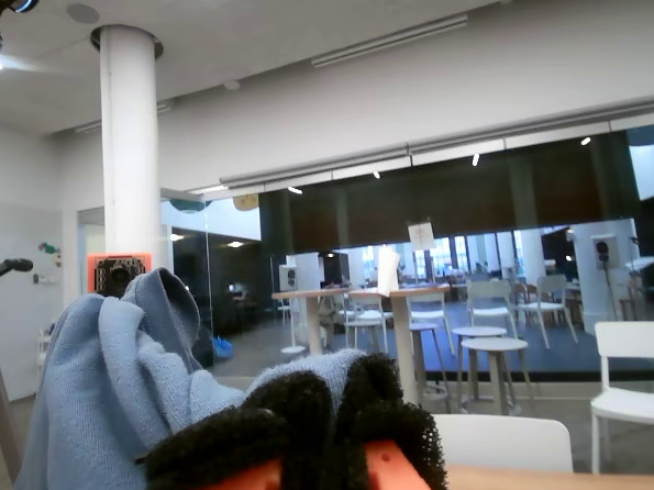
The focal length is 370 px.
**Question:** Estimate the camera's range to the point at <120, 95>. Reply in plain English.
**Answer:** Along the camera's viewing axis, the point at <120, 95> is 225.3cm out.

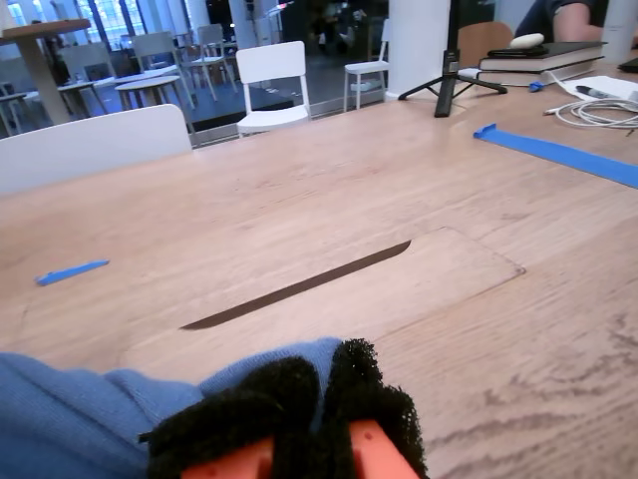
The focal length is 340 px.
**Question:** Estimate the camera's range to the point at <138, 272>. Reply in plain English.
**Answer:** Along the camera's viewing axis, the point at <138, 272> is 31.7cm out.

